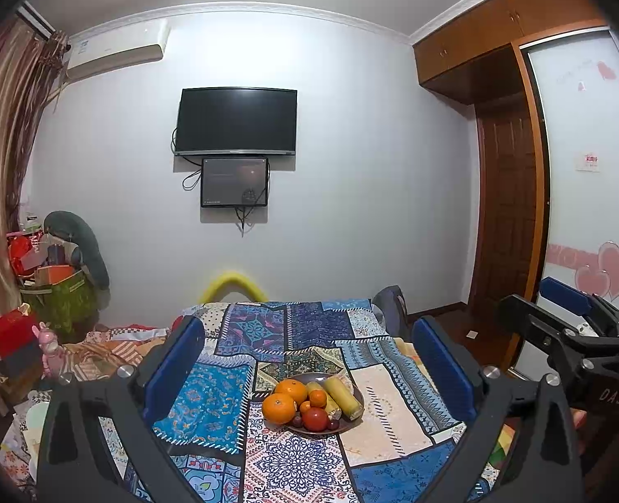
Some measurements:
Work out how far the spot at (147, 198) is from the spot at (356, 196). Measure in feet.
4.4
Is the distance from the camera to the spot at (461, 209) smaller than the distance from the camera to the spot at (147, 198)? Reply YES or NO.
NO.
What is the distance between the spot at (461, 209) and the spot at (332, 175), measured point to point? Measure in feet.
4.2
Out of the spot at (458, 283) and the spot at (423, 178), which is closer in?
spot at (423, 178)
